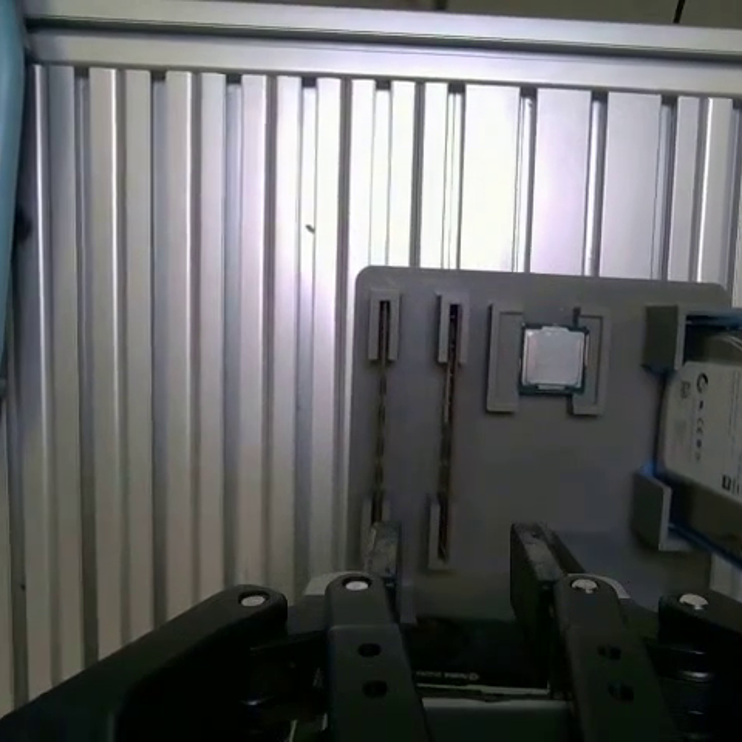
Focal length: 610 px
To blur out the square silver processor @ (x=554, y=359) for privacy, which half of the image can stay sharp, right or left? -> Left
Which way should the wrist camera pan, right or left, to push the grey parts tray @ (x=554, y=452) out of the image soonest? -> Left
